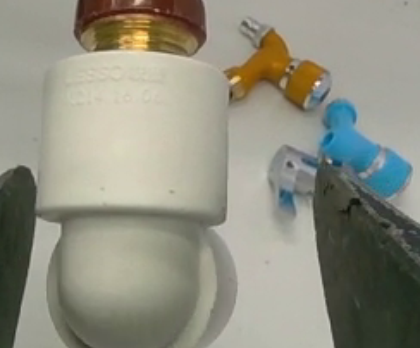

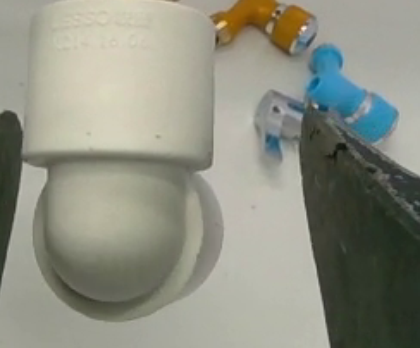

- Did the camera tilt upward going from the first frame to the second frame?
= no
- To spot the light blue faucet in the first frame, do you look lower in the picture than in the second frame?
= yes
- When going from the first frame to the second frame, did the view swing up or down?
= down
